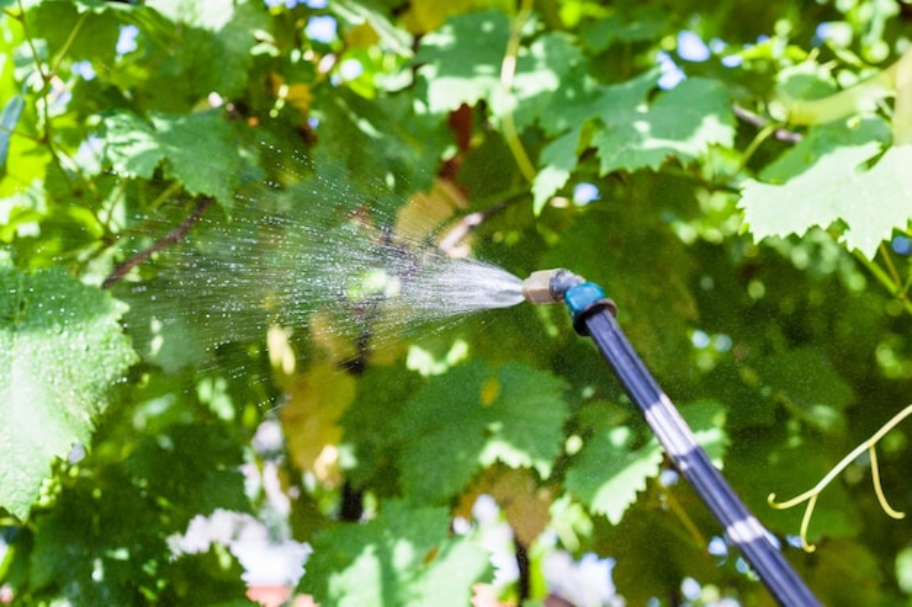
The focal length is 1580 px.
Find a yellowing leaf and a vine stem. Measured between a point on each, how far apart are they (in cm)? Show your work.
Yellowing leaf: pixel (316, 418), depth: about 126.4 cm
Vine stem: pixel (160, 242), depth: about 121.8 cm
Difference in the image plane: about 18.1 cm
Depth difference = 126.4 - 121.8 = 4.6 cm
Straight-line distance = sqrt(difference in the image plane^2 + depth difference^2) = sqrt(18.1^2 + 4.6^2) = 18.7 cm
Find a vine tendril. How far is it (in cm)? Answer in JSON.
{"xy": [839, 469], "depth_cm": 109.5}
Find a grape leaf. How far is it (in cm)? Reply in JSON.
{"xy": [480, 427], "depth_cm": 113.1}
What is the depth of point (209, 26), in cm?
120.2
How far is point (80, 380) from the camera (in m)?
1.06
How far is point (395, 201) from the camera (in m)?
1.27
